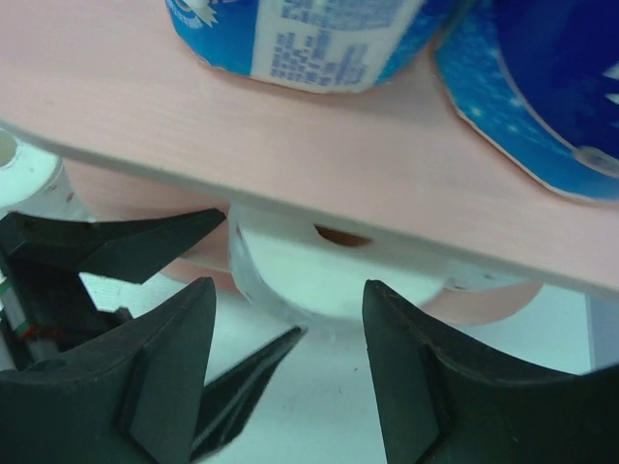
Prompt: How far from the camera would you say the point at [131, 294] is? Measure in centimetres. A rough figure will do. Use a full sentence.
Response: The estimated depth of the point at [131, 294] from the camera is 46 cm.

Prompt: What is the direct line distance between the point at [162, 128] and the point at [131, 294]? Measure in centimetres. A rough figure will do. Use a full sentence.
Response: The direct distance between the point at [162, 128] and the point at [131, 294] works out to 37 cm.

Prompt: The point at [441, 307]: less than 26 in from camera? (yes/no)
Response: Yes

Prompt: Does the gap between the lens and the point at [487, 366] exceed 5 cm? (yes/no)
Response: Yes

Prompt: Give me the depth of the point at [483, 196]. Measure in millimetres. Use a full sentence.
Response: The z-distance from the camera to the point at [483, 196] is 155 mm.

